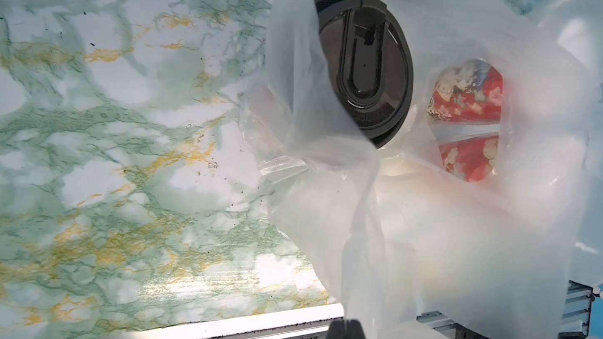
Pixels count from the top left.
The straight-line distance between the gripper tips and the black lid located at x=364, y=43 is 5.6 in.
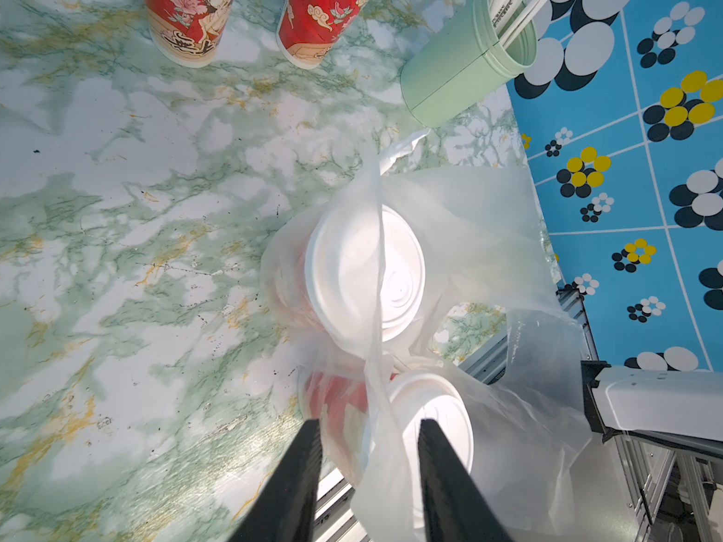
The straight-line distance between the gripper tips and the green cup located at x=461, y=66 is 17.0 in.
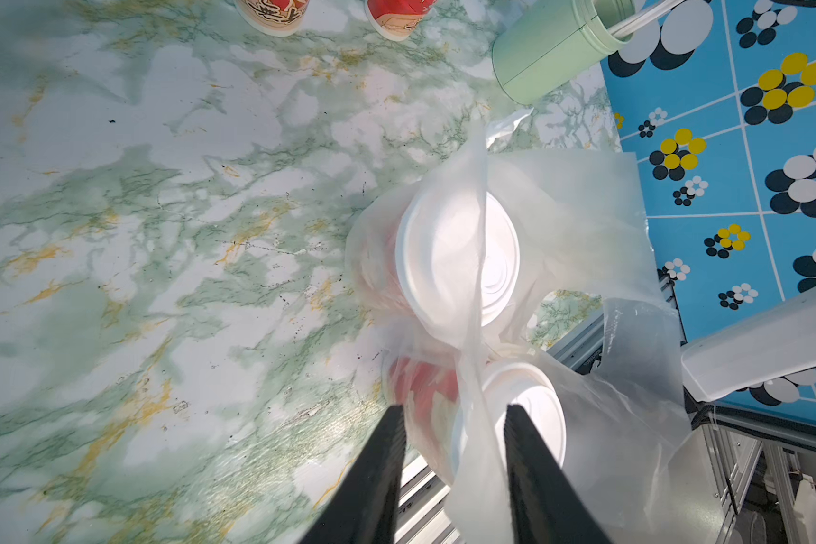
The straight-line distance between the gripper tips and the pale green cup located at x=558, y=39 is 16.9 in.
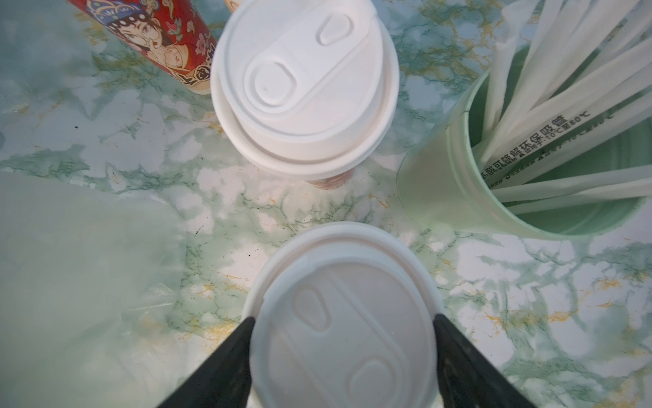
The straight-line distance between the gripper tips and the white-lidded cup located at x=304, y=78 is 4.0 in.
